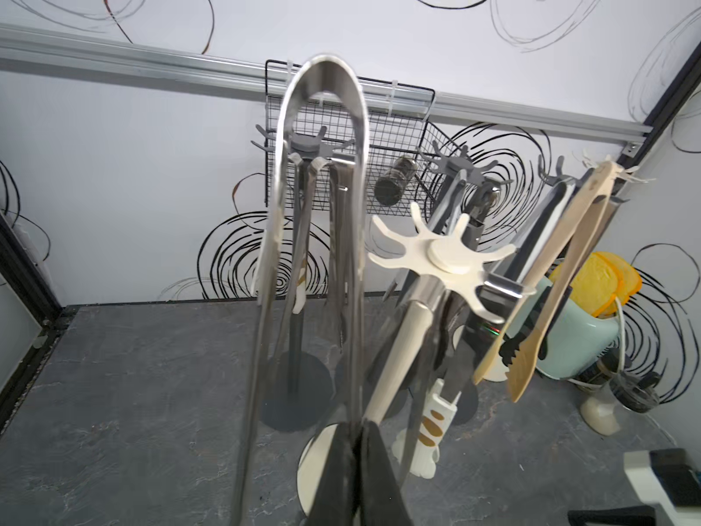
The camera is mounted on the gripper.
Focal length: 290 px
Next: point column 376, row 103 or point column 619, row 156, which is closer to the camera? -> Point column 376, row 103
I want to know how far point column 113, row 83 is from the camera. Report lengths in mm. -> 417mm
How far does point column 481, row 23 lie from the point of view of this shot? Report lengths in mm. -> 452mm
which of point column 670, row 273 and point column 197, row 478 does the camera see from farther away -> Point column 670, row 273
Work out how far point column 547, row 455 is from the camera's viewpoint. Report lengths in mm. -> 506mm
